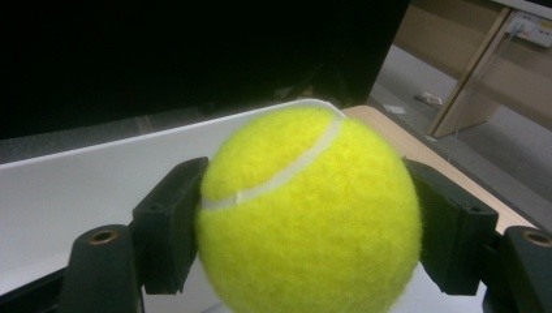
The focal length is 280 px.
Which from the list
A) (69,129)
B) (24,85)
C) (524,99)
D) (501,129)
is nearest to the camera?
(24,85)

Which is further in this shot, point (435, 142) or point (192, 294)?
point (435, 142)

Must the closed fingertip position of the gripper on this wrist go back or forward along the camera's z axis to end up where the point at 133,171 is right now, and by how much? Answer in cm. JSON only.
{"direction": "forward", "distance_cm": 8.3}

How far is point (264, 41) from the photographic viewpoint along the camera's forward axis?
3.808 feet

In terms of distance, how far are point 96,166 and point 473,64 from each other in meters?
1.59

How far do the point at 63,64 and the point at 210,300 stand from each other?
1027 mm

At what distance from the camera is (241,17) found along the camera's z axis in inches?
41.29

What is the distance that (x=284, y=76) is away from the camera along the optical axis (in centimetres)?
134.3

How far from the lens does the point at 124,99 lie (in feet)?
3.54

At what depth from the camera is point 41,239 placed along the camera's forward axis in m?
0.19

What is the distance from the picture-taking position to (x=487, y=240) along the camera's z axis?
0.222 ft

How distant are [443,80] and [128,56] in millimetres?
2154

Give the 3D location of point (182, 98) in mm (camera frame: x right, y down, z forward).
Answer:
(-391, -244, 1195)

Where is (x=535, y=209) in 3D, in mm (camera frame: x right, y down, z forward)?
(1194, 243, 1291)

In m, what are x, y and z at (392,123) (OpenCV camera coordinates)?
(0.192, -0.054, 0.464)

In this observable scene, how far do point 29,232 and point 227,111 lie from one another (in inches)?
47.78

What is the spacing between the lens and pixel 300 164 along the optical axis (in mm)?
61

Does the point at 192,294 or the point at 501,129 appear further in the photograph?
the point at 501,129

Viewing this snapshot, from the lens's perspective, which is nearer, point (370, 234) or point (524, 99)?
point (370, 234)

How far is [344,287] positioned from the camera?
62mm

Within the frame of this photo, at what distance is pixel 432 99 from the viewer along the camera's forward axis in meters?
1.86

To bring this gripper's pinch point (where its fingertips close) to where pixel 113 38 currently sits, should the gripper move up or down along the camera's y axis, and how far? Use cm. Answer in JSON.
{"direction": "up", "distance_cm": 38.9}

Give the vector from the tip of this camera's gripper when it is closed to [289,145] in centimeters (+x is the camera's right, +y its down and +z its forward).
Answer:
(-0.6, -0.9, -5.2)

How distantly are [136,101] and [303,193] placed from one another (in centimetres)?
120.7

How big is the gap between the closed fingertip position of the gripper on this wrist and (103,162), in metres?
0.14

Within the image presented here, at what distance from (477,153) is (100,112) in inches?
72.34

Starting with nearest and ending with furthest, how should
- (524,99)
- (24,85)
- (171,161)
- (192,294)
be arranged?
1. (192,294)
2. (171,161)
3. (24,85)
4. (524,99)
